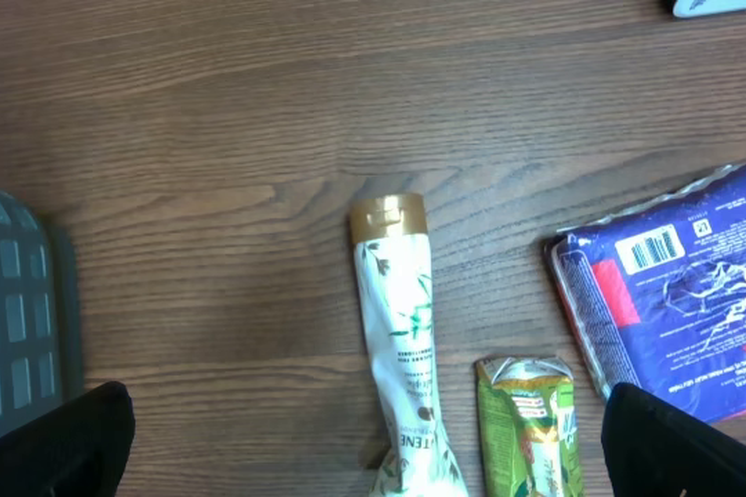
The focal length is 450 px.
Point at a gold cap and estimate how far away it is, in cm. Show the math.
Location: (387, 216)
Edges: (349, 223), (424, 211)
Size in pixels = sqrt((424 - 349)^2 + (223 - 211)^2) = 76 px
True size: about 4.7 cm
Distance from the camera = focal length * true size / size in pixels = 450 * 4.7 / 76 = 27.8 cm
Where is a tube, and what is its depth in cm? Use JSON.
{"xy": [420, 471], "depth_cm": 24.8}
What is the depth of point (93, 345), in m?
0.32
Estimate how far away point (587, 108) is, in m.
0.31
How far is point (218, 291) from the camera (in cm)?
31.9
